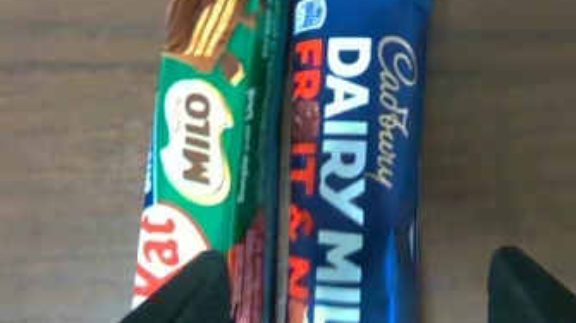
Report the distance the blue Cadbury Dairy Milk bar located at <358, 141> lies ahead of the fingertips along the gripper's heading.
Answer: 3.1 cm.
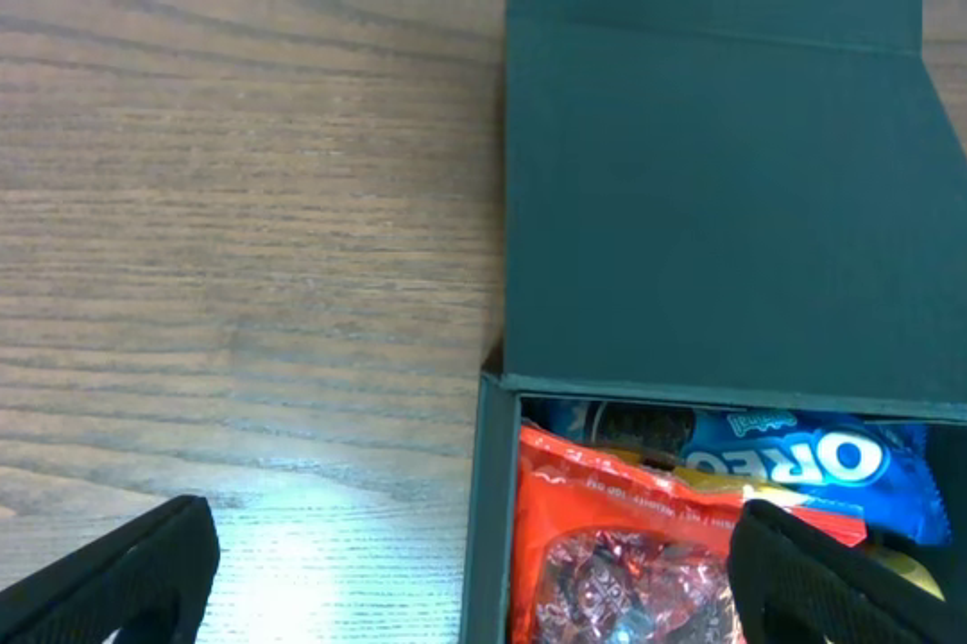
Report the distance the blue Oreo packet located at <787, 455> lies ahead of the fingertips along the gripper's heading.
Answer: 11.2 cm.
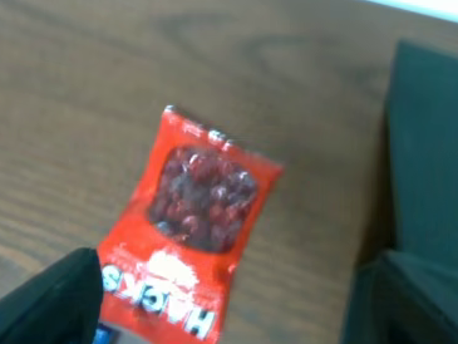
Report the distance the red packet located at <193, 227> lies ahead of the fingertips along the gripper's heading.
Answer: 17.2 cm.
